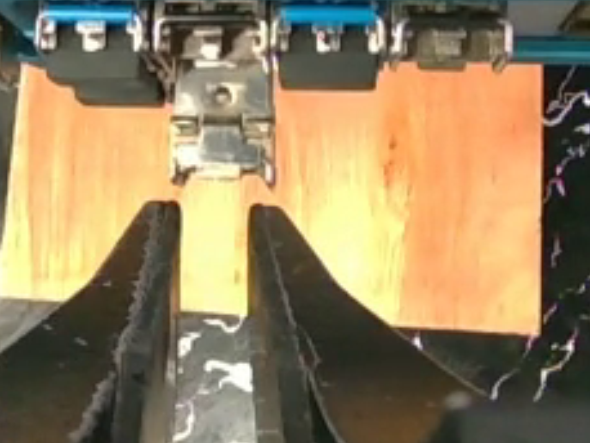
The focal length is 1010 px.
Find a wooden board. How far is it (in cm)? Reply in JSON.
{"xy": [410, 179], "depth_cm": 40.6}
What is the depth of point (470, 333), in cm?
40.1
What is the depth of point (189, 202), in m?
0.422
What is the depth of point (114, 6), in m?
0.122
